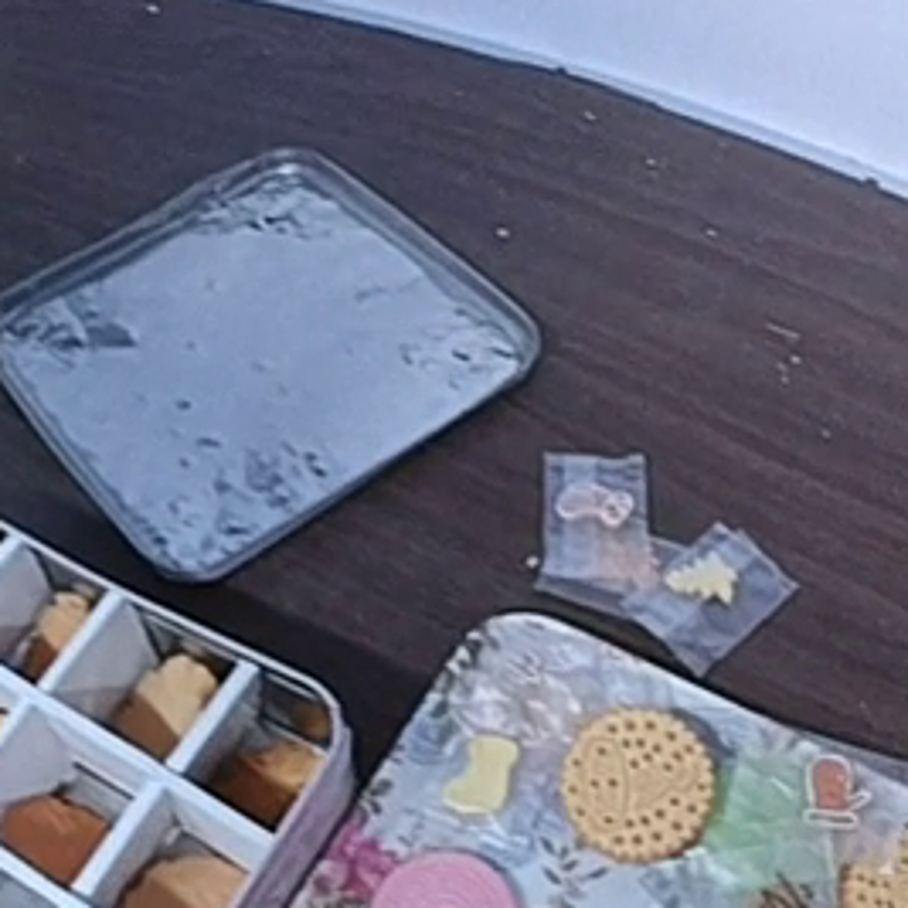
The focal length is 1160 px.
1. The golden cookie @ (641, 783) should sit in the middle of the final image. Trimming is not allowed, only adding canvas: which side, left or right?
[A] left [B] right
B
2. Looking at the front of a transparency of this image, is the golden cookie @ (641, 783) on the right or left of the pink cookie @ (443, 906)?
[A] left [B] right
B
